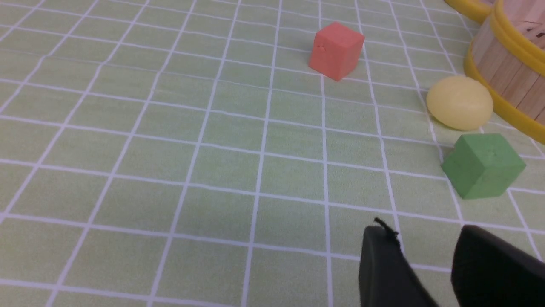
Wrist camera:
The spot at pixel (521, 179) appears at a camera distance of 31.0 centimetres.
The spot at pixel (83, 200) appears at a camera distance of 23.1 centimetres.
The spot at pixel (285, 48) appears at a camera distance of 39.1 centimetres.
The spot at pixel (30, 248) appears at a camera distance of 20.6 centimetres.
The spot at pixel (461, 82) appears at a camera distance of 33.5 centimetres.
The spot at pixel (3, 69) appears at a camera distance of 29.7 centimetres.
